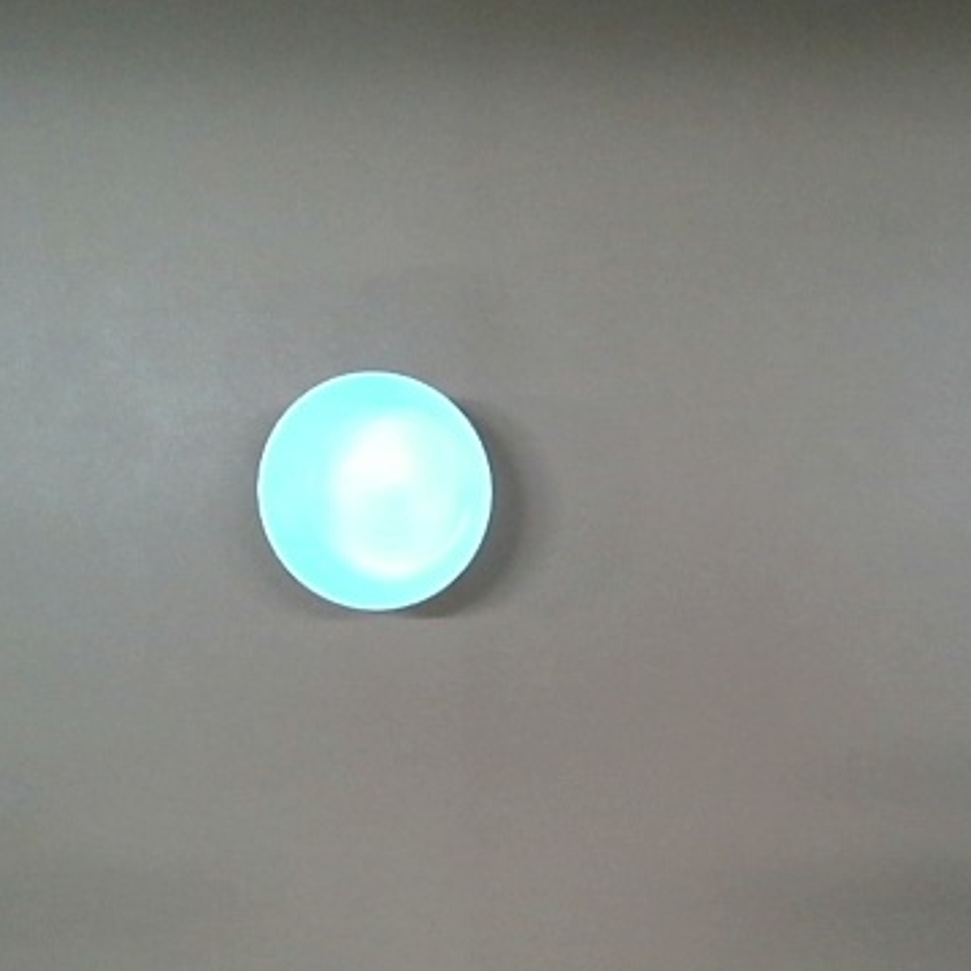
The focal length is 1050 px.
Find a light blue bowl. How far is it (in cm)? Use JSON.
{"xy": [374, 480], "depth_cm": 56.2}
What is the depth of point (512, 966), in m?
0.599
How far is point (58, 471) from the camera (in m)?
0.580
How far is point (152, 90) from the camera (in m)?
0.554
